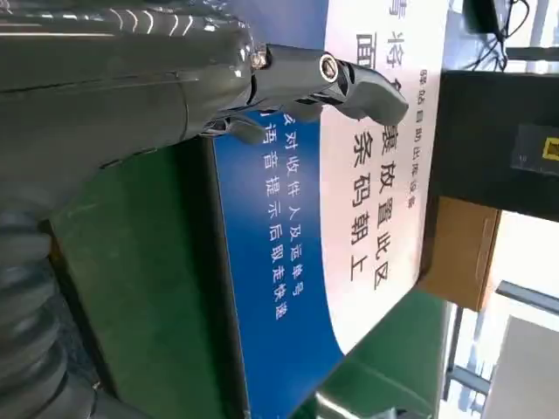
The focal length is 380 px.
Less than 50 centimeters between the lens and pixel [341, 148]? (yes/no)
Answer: Yes
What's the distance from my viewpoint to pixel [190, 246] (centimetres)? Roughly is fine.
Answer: 23
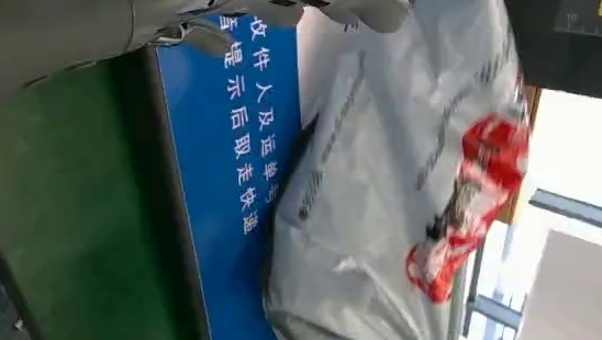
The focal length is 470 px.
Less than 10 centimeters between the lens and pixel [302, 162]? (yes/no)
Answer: No
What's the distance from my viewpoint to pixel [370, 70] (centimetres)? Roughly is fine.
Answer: 26
